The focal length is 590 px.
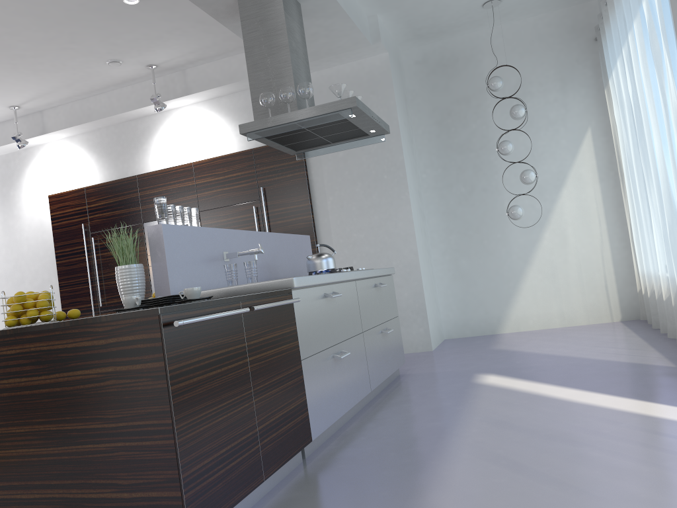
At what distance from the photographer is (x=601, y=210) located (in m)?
6.39

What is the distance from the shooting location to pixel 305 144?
195 inches

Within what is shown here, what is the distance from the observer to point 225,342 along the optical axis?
2.27 metres

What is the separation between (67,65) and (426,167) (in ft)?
13.4

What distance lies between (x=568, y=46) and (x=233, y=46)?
3.68 metres

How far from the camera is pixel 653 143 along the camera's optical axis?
14.7ft

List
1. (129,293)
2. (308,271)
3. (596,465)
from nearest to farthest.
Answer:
(596,465) < (129,293) < (308,271)

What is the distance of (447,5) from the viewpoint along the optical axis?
6.03 meters

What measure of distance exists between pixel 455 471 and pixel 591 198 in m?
4.83

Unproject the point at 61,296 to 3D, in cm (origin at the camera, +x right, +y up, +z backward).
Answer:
(-358, -54, -758)

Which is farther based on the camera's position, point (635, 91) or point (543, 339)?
point (543, 339)

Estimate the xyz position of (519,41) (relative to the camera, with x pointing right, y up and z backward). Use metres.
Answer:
(2.06, 2.41, -6.66)

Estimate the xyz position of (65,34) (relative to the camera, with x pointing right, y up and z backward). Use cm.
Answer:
(-256, 205, -548)

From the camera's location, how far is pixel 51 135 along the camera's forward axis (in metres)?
7.44

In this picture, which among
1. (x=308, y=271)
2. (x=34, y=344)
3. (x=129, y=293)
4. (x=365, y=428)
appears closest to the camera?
(x=34, y=344)

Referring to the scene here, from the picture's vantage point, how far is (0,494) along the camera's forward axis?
2123mm

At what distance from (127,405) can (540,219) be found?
220 inches

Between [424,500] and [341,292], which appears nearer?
[424,500]

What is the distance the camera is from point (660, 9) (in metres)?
3.61

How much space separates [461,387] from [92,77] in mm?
5247

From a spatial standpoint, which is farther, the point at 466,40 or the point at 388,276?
the point at 466,40

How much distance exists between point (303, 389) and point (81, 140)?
19.7 feet

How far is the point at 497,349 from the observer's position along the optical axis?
18.3ft
